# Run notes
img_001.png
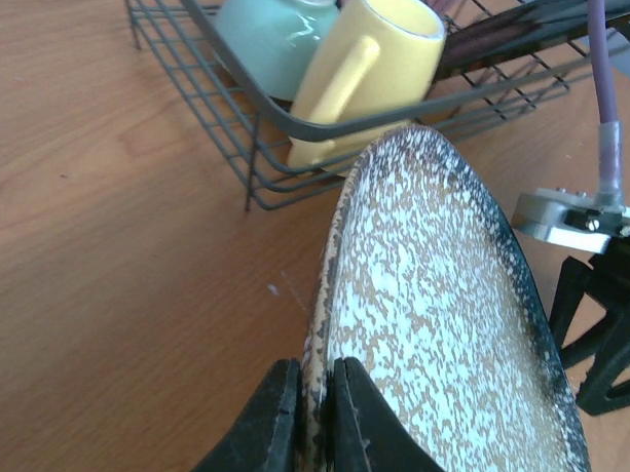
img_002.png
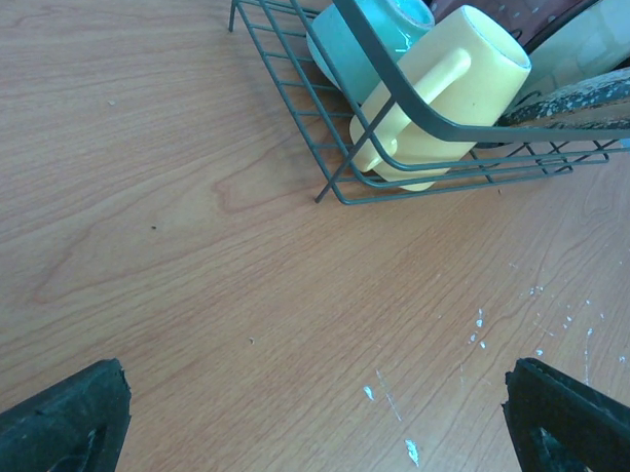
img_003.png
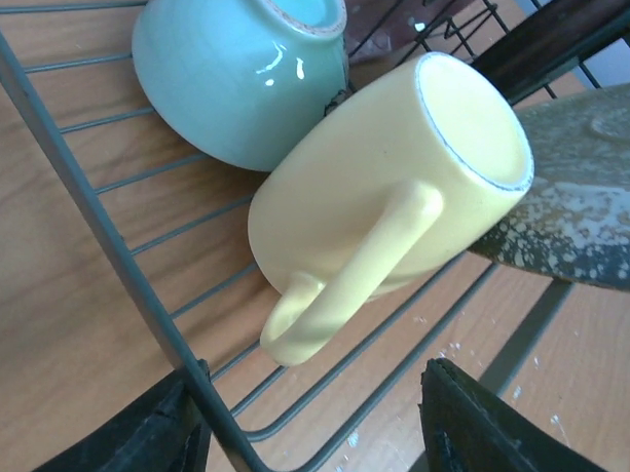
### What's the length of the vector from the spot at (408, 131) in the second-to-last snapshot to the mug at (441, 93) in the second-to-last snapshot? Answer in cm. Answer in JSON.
{"result_cm": 3}

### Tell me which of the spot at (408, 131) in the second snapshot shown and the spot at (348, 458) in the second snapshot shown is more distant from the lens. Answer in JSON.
{"result": "spot at (408, 131) in the second snapshot shown"}

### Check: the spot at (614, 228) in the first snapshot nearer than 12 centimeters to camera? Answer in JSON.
{"result": false}

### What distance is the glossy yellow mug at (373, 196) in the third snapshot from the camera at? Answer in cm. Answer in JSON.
{"result_cm": 12}

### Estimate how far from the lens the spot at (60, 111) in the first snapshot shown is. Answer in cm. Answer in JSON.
{"result_cm": 26}

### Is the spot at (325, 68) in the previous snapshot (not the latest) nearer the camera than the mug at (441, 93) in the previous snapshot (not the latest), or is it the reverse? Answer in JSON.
{"result": "mug at (441, 93) in the previous snapshot (not the latest)"}

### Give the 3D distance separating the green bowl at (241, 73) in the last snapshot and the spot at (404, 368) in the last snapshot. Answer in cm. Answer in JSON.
{"result_cm": 18}

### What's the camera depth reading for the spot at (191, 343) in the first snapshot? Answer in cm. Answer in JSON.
{"result_cm": 22}

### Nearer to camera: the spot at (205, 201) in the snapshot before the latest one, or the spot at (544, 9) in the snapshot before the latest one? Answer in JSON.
{"result": "spot at (205, 201) in the snapshot before the latest one"}

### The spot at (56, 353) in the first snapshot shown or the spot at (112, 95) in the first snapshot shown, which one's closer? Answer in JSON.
{"result": "spot at (56, 353) in the first snapshot shown"}

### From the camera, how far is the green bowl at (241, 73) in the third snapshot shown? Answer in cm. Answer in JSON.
{"result_cm": 17}

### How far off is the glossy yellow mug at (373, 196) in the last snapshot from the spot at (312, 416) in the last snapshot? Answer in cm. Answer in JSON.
{"result_cm": 13}

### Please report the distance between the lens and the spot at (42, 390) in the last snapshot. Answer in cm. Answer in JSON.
{"result_cm": 15}

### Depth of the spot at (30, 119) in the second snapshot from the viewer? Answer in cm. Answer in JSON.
{"result_cm": 21}

